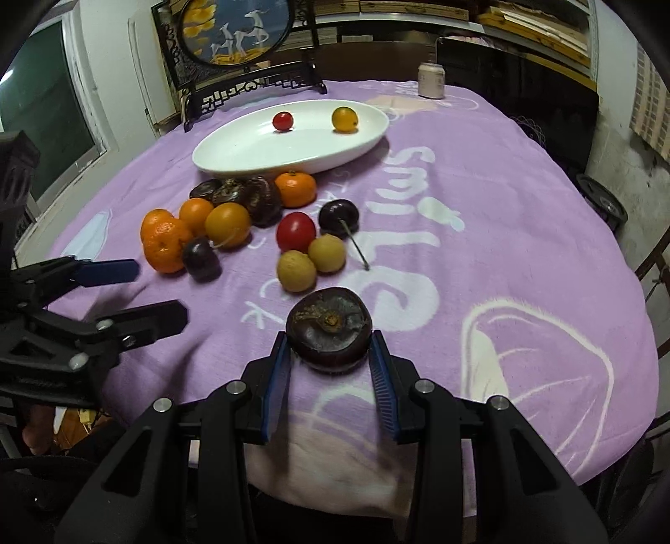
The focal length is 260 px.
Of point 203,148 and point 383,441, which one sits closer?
point 383,441

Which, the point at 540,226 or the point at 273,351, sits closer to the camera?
the point at 273,351

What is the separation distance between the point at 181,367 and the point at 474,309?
7.11 inches

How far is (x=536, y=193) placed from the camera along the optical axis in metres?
0.21

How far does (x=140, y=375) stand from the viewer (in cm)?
12.5

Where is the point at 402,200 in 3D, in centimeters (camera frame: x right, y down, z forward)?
(6.1, -6.3, 21.3)

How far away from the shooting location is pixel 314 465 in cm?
9.4

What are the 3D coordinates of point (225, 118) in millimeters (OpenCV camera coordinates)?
(-259, -377, 507)

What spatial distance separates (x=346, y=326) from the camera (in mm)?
112

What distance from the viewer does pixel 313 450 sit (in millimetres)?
98

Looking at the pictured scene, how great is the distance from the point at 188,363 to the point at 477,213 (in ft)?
0.80

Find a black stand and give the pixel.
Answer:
[234,38]

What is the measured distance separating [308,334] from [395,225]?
12.0cm

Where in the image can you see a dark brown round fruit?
[328, 328]

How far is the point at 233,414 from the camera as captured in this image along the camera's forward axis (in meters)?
0.06

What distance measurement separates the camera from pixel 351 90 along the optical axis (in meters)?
0.55

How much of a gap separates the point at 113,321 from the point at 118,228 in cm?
26.4

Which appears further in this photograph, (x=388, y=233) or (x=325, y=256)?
(x=388, y=233)

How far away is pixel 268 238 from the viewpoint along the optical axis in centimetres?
20.2
